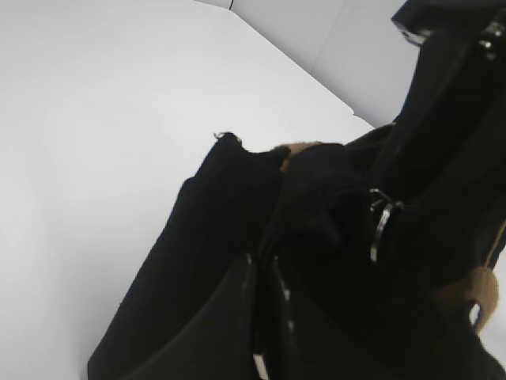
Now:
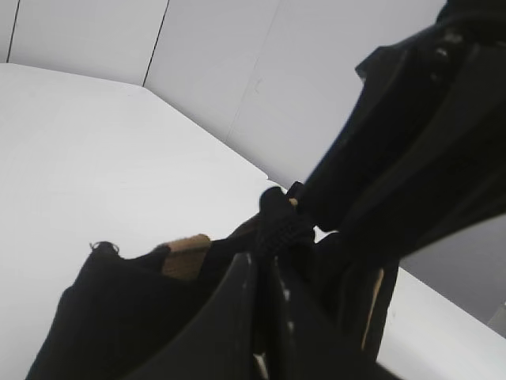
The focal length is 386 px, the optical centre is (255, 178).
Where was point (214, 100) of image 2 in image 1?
[303, 27]
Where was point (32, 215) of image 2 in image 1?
[130, 127]
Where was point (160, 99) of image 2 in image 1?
[246, 24]
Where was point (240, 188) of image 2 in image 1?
[325, 121]
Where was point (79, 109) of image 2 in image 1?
[170, 29]
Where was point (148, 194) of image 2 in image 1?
[234, 118]
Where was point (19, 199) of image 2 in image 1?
[118, 111]
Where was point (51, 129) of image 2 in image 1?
[145, 47]
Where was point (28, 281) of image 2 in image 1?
[129, 186]
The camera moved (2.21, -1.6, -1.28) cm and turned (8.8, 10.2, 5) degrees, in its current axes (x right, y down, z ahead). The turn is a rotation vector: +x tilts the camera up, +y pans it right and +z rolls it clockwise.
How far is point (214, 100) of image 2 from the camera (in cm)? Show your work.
Match in image 1: (303, 27)
Lens distortion: small
Without the rotation = (303, 27) rotated by (-8.8, -10.2, -5) degrees = (223, 92)
Shift in x = 223 - 214 = 9 px, too small to triangulate
Depth by eye ≈ 89.7 cm
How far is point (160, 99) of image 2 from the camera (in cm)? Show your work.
Match in image 1: (246, 24)
Lens distortion: small
Without the rotation = (246, 24) rotated by (-8.8, -10.2, -5) degrees = (168, 91)
Shift in x = 168 - 160 = 8 px, too small to triangulate
Depth by eye ≈ 99.4 cm
